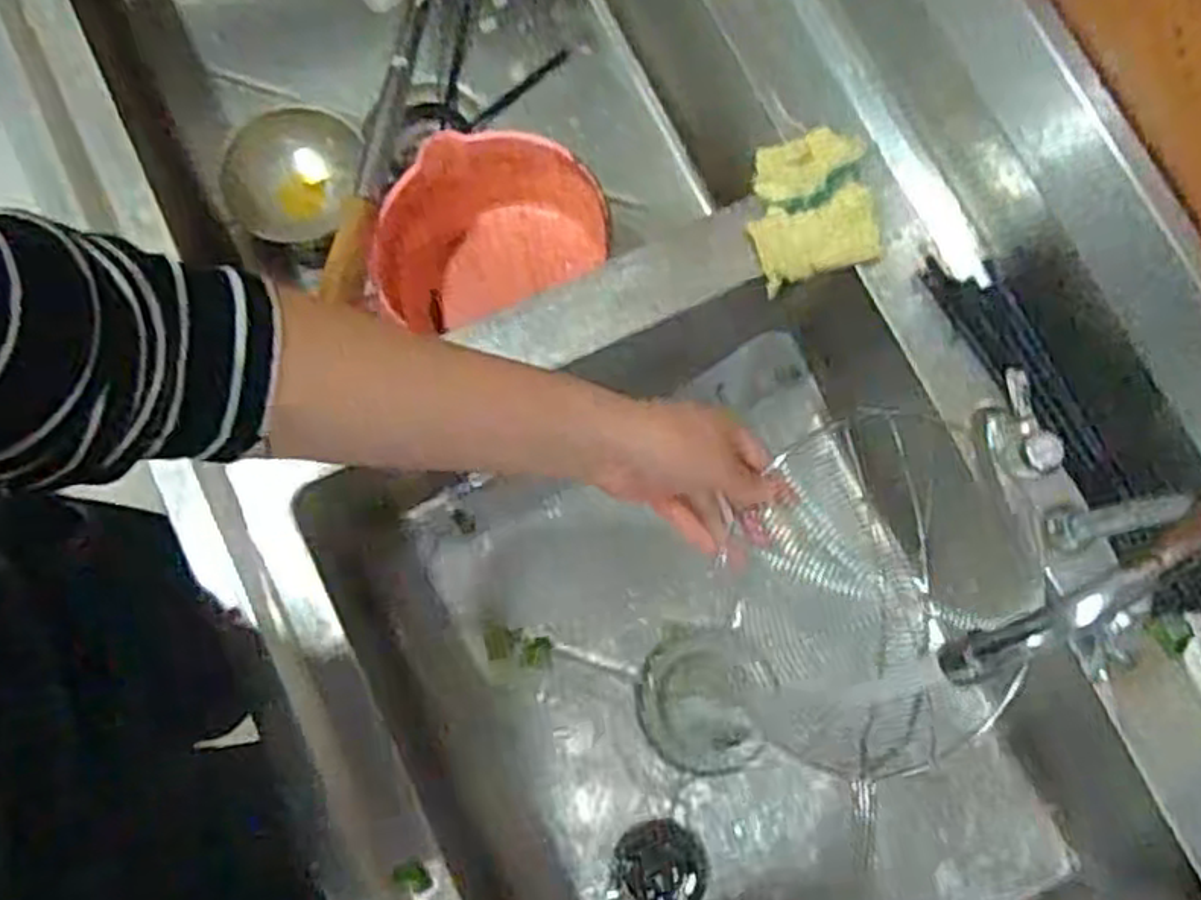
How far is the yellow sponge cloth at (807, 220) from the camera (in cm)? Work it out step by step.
Edge pixels: (791, 139), (829, 275)
Physical span ≈ 9.6 cm
Span in the image = √((829 − 791)² + (275 − 139)²) = 141 px
Focal length ≈ 970 px
Depth = focal length × physical span ÷ span in the image = 970 × 9.6 ÷ 141 = 66.0 cm
